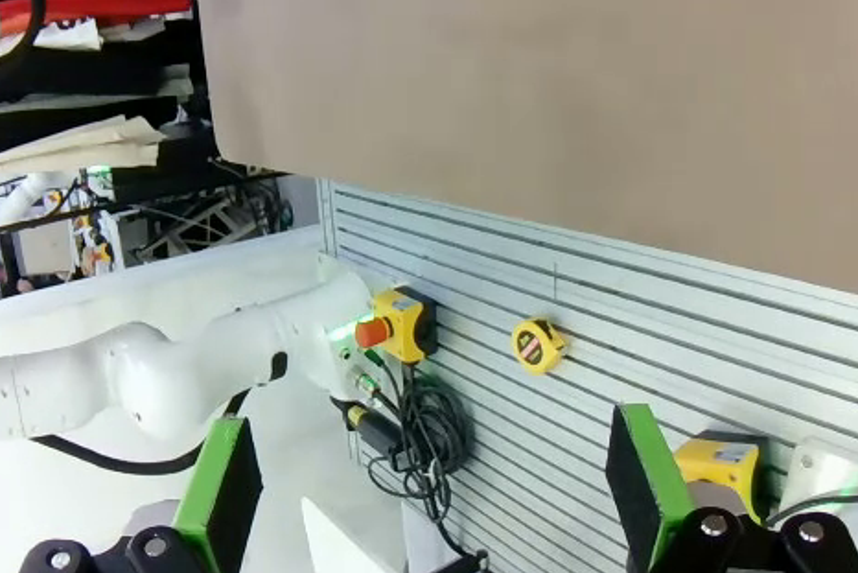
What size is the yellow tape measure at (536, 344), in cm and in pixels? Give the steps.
Actual size ≈ 5.9 cm
Edges: (520, 325), (555, 366)
Size in the image = √((555 − 520)² + (366 − 325)²) = 54 px
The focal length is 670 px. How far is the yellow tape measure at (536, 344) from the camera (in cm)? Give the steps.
Distance from the camera = focal length × actual size / size in the image = 670 × 5.9 / 54 = 73.2 cm
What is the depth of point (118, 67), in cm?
164.4
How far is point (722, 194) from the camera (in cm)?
37.0
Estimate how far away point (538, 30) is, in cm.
45.8
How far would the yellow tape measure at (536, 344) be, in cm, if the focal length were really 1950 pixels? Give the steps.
Distance from the camera = focal length × actual size / size in the image = 1950 × 5.9 / 54 = 213.1 cm
